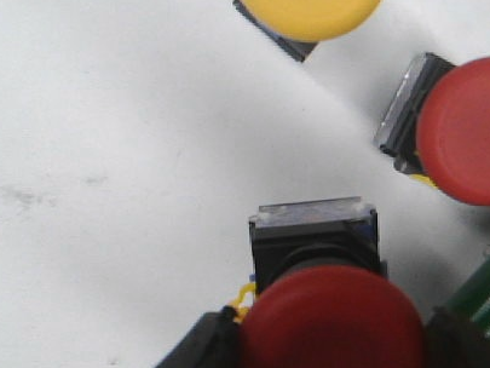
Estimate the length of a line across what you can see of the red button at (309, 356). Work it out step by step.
Physical size ≈ 3.7 cm
Opposite edges: (240, 356), (422, 356)
Size in pixels = 422 − 240 = 182 px
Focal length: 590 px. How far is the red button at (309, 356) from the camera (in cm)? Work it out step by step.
Distance = focal length × physical size ÷ size in pixels = 590 × 3.7 ÷ 182 = 12.0 cm
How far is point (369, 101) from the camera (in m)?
0.224
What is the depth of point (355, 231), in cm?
15.3
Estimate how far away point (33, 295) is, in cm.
23.0
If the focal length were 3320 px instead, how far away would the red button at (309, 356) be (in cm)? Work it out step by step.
Distance = focal length × physical size ÷ size in pixels = 3320 × 3.7 ÷ 182 = 67.5 cm
